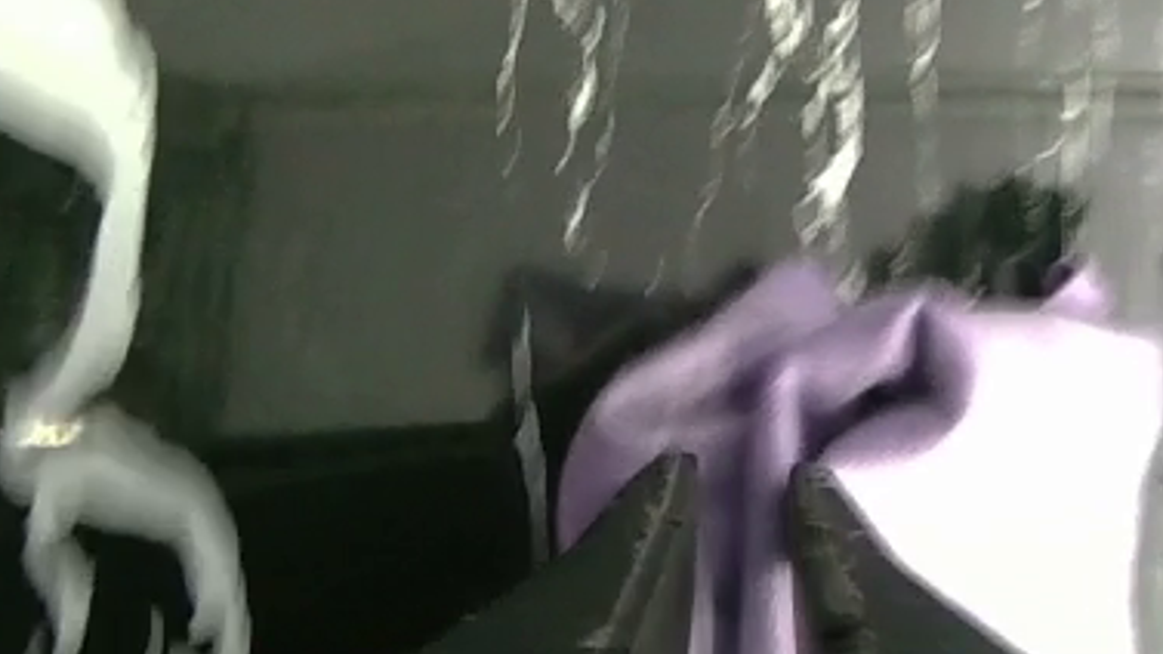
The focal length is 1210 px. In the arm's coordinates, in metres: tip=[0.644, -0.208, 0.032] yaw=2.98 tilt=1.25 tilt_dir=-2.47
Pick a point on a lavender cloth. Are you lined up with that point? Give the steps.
Lavender cloth: at (788, 371)
Going straight down, the gripper lands at: (732, 494)
Offset right in the image ≈ -0.001 m
Offset up in the image ≈ 0.016 m
Image right, in the arm's axes = (cos(yaw), sin(yaw)) = (cos(2.98), sin(2.98)) = (-0.987, 0.161)
Image up, in the arm's axes = (-sin(yaw), cos(yaw)) = (-0.161, -0.987)
Move = offset right * image right + offset up * image up = -0.001 * (-0.987, 0.161) + 0.016 * (-0.161, -0.987) = (-0.002, -0.016) m
New position = tip + move = (0.644, -0.208) + (-0.002, -0.016) = (0.642, -0.224) m
Length of the move = sqrt((-0.002)^2 + (-0.016)^2) = 0.016 m
Lined up (within 0.02 m)? 0.016 < 0.02, so yes
